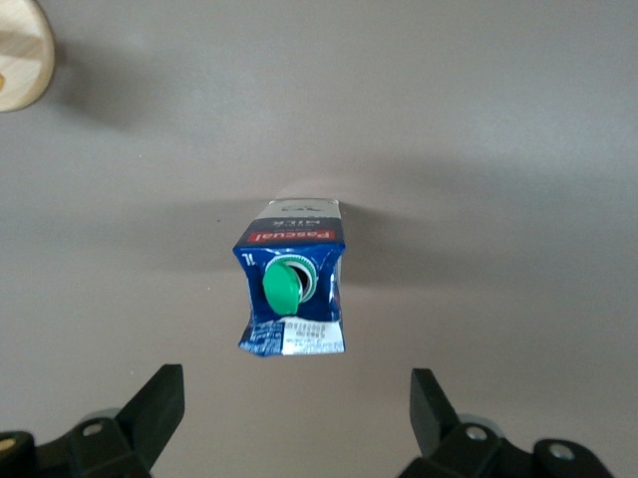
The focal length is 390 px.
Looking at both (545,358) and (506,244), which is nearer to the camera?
(506,244)

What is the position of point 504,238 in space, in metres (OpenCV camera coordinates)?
(0.204, -0.005, 0.430)

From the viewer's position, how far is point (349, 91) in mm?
391

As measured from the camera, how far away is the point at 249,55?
38.2cm

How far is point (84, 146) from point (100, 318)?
197 millimetres

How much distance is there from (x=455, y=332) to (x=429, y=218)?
0.14 meters

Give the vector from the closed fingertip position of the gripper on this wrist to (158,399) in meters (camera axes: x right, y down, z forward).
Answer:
(-0.043, -0.011, -0.039)

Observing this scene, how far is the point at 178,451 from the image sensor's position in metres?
0.50

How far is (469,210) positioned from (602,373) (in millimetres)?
275

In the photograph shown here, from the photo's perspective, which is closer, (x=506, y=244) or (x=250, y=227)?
(x=250, y=227)

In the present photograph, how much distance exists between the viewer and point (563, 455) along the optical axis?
0.09 meters

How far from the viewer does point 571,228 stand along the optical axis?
427 millimetres

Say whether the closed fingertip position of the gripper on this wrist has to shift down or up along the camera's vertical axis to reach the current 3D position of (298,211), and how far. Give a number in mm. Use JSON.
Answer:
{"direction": "up", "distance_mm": 89}

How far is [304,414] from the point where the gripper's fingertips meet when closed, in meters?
0.36

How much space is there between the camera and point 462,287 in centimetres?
44.4

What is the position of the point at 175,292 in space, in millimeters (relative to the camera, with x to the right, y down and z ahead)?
(-169, 57, 445)

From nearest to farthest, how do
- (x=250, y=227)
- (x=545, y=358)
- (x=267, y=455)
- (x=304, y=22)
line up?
(x=250, y=227) < (x=304, y=22) < (x=545, y=358) < (x=267, y=455)

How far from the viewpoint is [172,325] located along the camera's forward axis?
0.46 meters

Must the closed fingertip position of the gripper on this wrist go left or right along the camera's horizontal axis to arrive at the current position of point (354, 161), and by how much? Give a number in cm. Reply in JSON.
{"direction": "right", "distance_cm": 4.4}

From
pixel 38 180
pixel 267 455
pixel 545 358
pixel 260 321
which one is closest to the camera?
pixel 260 321

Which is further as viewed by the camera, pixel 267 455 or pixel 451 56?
pixel 267 455

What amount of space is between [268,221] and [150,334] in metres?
0.27

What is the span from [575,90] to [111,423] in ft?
1.55

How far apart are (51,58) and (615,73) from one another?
56.0 centimetres

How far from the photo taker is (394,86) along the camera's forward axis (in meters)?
0.39

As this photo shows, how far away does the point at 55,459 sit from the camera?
0.10 meters

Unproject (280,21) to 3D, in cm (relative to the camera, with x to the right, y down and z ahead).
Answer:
(-4.0, -21.7, 37.4)
